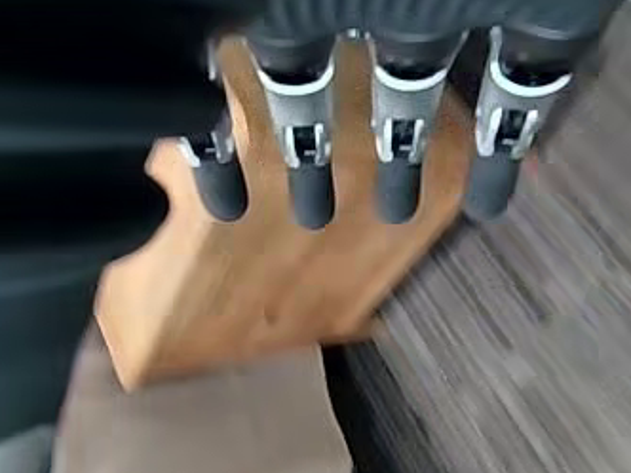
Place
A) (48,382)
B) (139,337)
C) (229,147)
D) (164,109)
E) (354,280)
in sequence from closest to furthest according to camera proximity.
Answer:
1. (164,109)
2. (48,382)
3. (229,147)
4. (139,337)
5. (354,280)

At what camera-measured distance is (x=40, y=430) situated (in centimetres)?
10.9

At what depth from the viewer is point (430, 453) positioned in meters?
0.821

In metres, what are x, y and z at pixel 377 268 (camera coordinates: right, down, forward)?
(0.076, 0.041, 0.739)

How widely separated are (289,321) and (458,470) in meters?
0.317

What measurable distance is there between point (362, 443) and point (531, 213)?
1.443 ft

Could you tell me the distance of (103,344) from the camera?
2.342ft

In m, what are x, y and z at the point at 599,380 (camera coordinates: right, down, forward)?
(0.320, 0.162, 0.656)

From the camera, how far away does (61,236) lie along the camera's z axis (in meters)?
0.078

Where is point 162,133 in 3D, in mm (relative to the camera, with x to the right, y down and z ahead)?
(-18, -12, 71)

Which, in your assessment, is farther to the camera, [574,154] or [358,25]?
[574,154]

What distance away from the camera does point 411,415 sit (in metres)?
0.847

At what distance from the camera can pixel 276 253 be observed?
0.611m

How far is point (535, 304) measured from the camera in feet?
2.355

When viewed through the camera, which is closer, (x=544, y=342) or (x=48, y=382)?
(x=48, y=382)

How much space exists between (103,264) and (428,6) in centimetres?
5.5

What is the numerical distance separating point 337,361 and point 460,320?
24.2 centimetres

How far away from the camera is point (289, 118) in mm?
149

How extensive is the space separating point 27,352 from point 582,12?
0.100 meters

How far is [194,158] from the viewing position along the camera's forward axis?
15.5cm

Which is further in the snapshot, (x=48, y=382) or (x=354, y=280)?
(x=354, y=280)

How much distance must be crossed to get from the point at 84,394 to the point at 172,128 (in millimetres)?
674

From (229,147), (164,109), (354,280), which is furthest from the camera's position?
(354,280)
